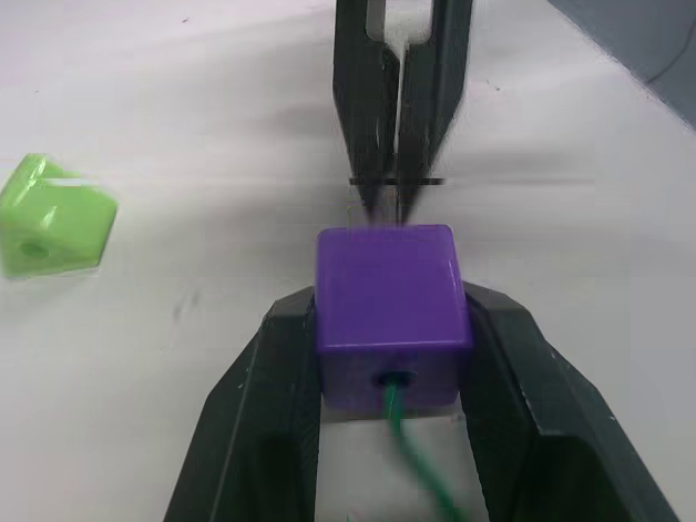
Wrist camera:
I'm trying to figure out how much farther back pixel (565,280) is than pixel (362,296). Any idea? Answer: 1.3 inches
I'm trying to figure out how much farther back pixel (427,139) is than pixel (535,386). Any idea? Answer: 1.9 inches
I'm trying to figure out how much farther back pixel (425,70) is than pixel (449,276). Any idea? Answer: 0.9 inches
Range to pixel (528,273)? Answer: 4.6 inches
